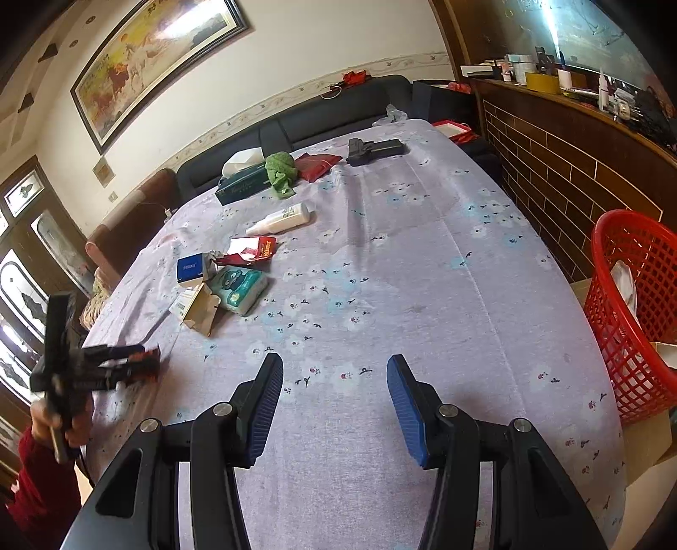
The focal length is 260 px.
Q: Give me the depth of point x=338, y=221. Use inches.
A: About 12.9 in.
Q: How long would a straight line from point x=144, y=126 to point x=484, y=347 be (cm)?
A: About 259.8 cm.
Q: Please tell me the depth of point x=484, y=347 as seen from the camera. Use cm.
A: About 15.7 cm.
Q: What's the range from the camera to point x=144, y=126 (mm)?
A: About 1430 mm.
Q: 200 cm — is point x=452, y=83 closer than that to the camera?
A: Yes.
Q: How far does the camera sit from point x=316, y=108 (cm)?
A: About 125.6 cm.
